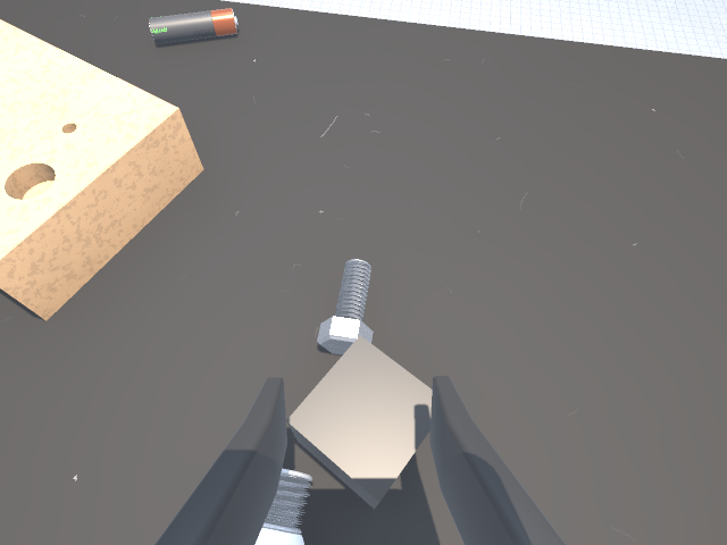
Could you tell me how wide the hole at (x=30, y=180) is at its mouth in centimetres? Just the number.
2

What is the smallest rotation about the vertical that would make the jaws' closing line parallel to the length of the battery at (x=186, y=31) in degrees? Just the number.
13

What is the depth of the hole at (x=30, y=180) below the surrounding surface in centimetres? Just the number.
1

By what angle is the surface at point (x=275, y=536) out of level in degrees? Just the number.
35

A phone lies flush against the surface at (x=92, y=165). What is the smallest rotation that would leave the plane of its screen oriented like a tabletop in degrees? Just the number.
0

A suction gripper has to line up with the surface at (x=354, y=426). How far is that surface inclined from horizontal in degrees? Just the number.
0

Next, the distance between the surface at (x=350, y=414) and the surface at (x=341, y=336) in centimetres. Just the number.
4

